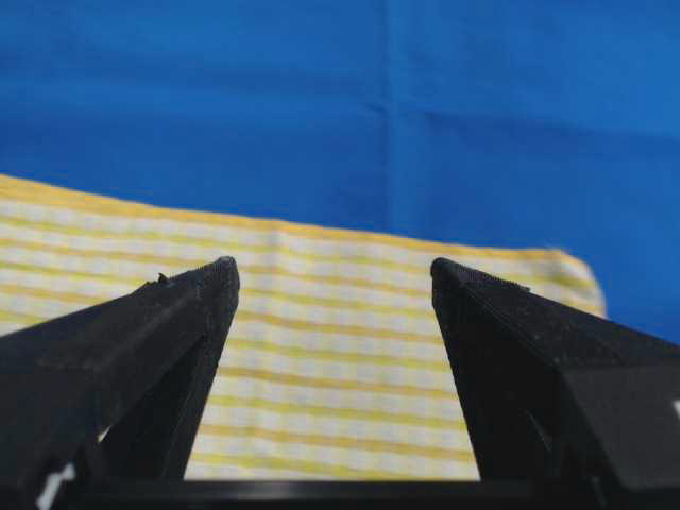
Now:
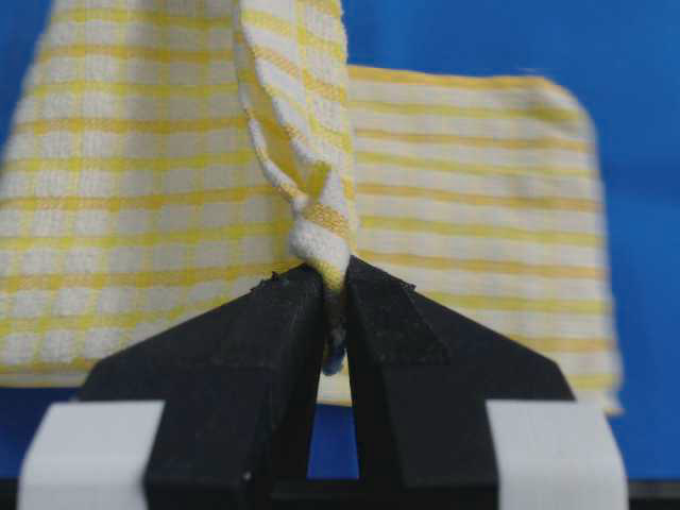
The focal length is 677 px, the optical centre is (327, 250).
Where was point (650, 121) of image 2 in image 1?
[651, 286]
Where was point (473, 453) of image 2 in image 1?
on the gripper
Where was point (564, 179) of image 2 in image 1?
hidden
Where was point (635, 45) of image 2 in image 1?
[639, 222]
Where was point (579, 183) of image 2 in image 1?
hidden
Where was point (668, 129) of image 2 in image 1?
[666, 293]
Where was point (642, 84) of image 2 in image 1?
[644, 255]
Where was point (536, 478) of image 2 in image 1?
out of view
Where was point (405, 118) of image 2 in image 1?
hidden
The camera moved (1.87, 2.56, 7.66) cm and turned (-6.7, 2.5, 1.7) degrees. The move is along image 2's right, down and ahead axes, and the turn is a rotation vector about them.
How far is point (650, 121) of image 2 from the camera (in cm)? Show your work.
In image 1: (651, 286)
Lens distortion: small
Corrected for the turn = (651, 286) rotated by (6.7, -2.5, -1.7) degrees = (616, 198)
Parallax in y = 198 − 121 = 77 px
Pixels from centre = 198 − 250 = -52 px
Depth = (focal length × move down − pixels from centre × move ahead) / parallax = (677 × 2.56 − (-52) × 7.66) / 77 = (1733.12 − (-398.32)) / 77 = 2131.44 / 77 = 27.7 cm
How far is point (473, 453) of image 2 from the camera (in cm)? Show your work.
In image 1: it moves with the camera, so can't triangulate
Depth ≈ 6.5 cm
